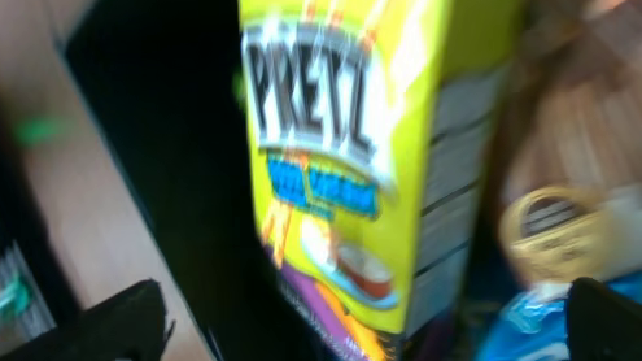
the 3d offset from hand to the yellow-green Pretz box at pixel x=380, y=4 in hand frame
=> 0.004 metres to the right / 0.064 metres up / 0.015 metres forward
